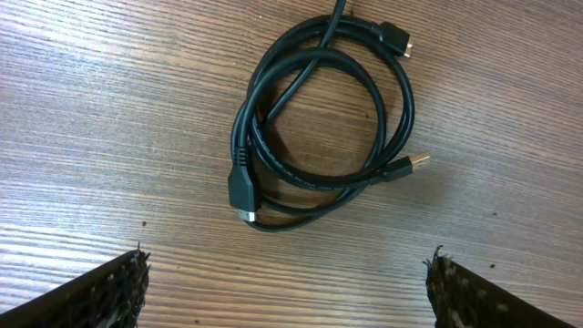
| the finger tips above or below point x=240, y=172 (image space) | below |
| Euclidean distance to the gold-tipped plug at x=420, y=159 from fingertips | 13 centimetres |
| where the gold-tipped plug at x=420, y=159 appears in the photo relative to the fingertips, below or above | above |
